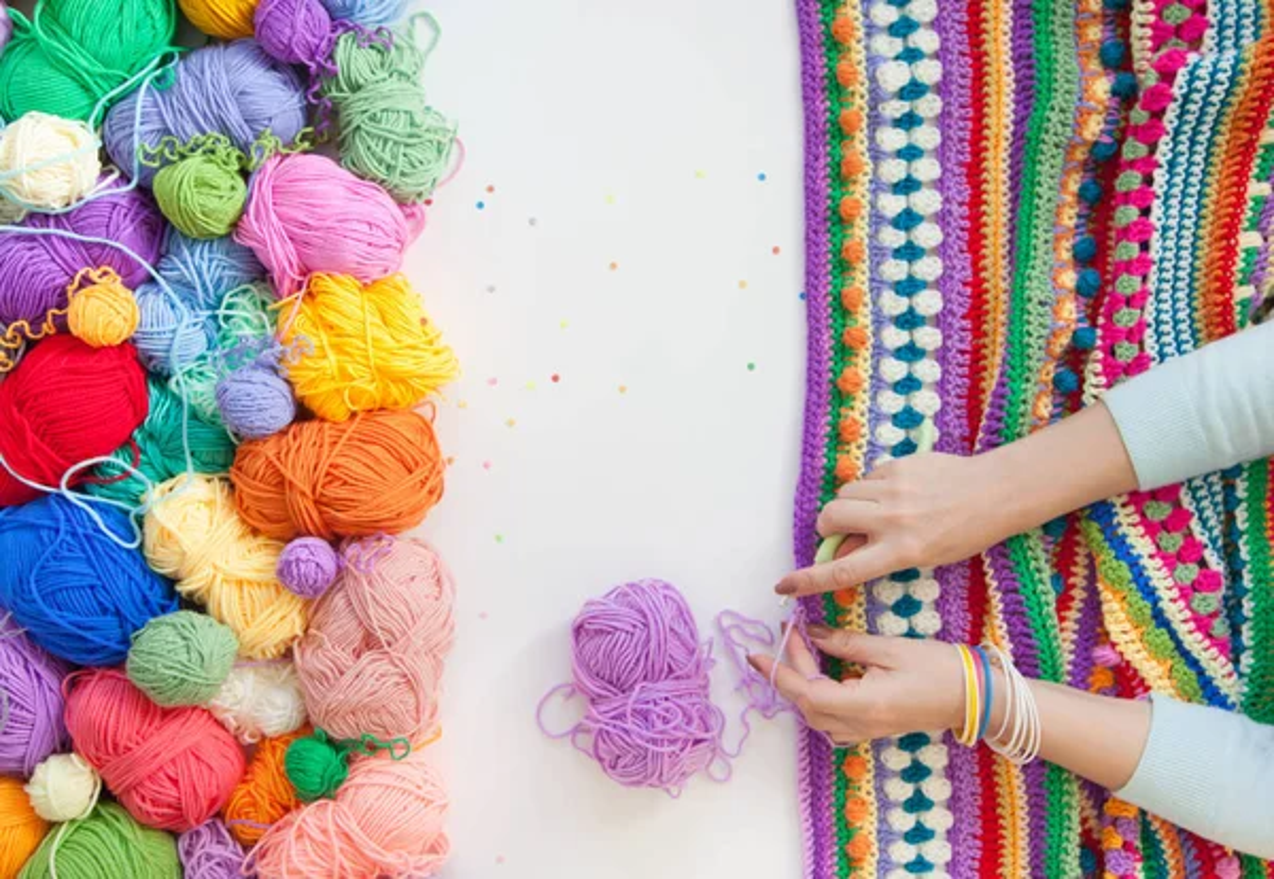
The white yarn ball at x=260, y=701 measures 6.0 cm across.
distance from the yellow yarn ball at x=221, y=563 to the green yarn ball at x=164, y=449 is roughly 8.6 cm
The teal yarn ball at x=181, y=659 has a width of 7.0 cm.
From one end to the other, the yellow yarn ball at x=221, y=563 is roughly 13.2 cm.
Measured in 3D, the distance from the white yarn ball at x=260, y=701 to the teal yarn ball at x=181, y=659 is 7.4 cm.
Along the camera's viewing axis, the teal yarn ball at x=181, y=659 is 108.1 cm out.
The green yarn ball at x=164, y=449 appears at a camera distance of 112.4 cm.
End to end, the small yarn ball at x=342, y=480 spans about 13.1 cm.
